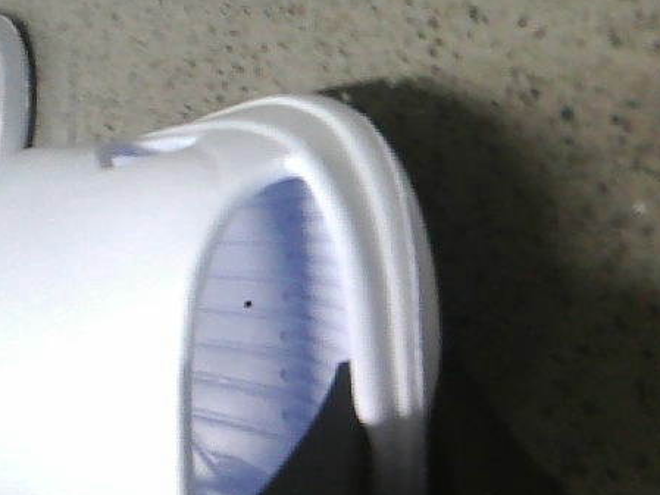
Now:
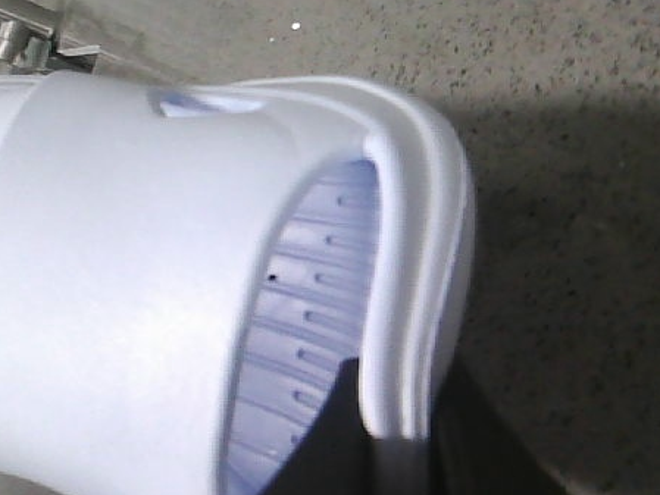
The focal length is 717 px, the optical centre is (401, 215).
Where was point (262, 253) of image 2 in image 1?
moved
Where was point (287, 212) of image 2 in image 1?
moved
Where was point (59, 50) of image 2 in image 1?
out of view
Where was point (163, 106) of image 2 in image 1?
moved
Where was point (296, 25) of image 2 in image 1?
out of view
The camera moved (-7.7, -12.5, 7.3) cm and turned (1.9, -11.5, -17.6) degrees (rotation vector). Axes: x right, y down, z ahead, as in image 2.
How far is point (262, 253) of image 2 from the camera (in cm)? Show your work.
Match in image 1: it moved, so can't triangulate
Depth ≈ 12.0 cm
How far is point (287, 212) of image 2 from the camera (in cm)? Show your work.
Match in image 1: it moved, so can't triangulate
Depth ≈ 12.3 cm
